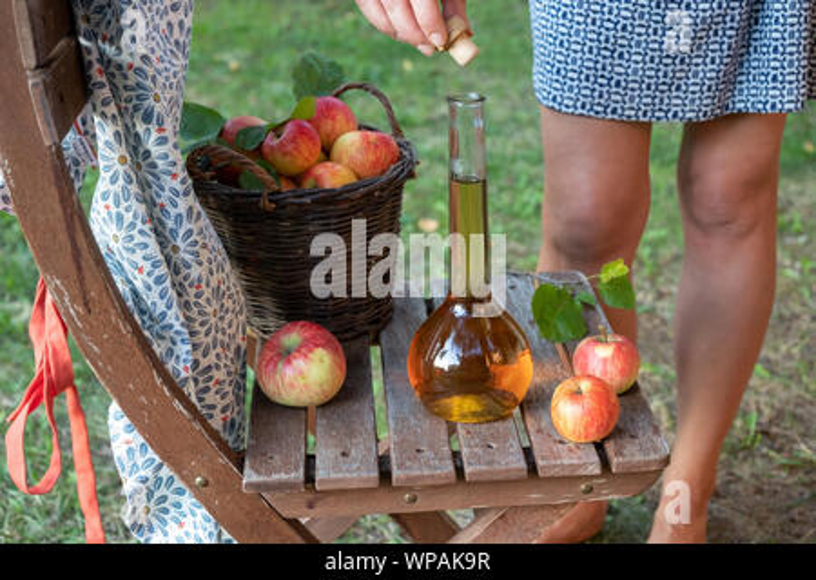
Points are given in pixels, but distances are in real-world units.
- Distance (the spot at (156, 95), the spot at (276, 397)): 1 ft
- the wicker basket distance from lens: 5 ft
- depth to the glass decanter: 4 ft
- the spot at (287, 473) distance from lens: 4 ft
- the spot at (276, 397) depth value: 4 ft
